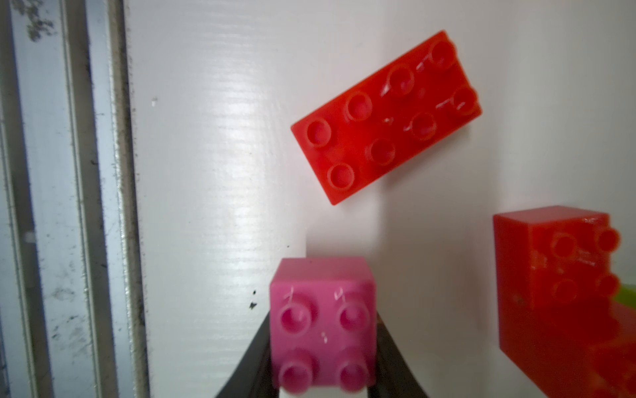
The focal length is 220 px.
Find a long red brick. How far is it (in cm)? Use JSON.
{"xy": [386, 117], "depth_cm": 7.9}
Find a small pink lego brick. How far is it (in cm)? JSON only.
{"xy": [321, 310], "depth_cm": 6.7}
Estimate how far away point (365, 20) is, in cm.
9.2
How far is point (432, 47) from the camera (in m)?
0.076
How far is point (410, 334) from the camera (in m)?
0.107
